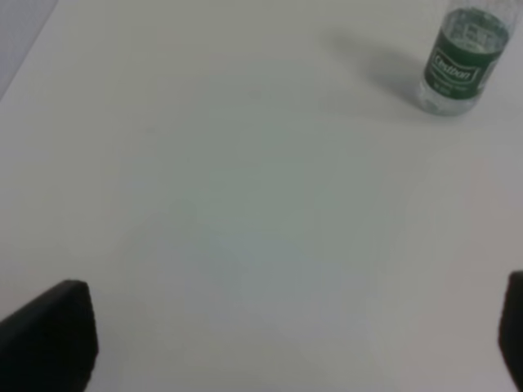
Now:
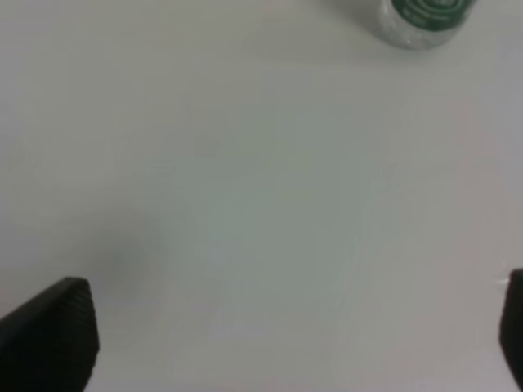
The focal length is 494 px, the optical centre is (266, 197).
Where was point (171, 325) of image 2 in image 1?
[252, 271]
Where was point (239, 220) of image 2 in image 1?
[300, 214]
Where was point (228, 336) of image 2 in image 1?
[291, 281]
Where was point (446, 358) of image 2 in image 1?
[447, 308]
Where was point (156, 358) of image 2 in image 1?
[242, 290]
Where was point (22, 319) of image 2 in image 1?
on the gripper
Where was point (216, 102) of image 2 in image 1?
[286, 145]
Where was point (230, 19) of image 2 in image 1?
[297, 99]
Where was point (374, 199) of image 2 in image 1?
[395, 208]
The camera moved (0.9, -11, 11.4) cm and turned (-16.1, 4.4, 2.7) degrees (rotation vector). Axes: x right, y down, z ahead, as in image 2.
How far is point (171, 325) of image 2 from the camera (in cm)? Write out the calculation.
Match in image 1: (252, 271)
Lens distortion: small
With the camera's turn undone = (252, 271) rotated by (16.1, -4.4, -2.7) degrees = (214, 133)
Parallax in y = 133 − 325 = -192 px
Pixels from centre = 133 − 197 = -64 px
Depth = (focal length × move down − pixels from centre × move ahead) ÷ parallax = (494 × (-11) − (-64) × 11.4) ÷ (-192) = (-5434 − (-729.6)) ÷ (-192) = -4704.4 ÷ (-192) = 24.5 cm
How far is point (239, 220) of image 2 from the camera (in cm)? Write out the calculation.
Match in image 1: (300, 214)
Lens distortion: small
With the camera's turn undone = (300, 214) rotated by (16.1, -4.4, -2.7) degrees = (260, 72)
Parallax in y = 72 − 220 = -148 px
Pixels from centre = 72 − 197 = -125 px
Depth = (focal length × move down − pixels from centre × move ahead) ÷ parallax = (494 × (-11) − (-125) × 11.4) ÷ (-148) = (-5434 − (-1425)) ÷ (-148) = -4009 ÷ (-148) = 27.1 cm
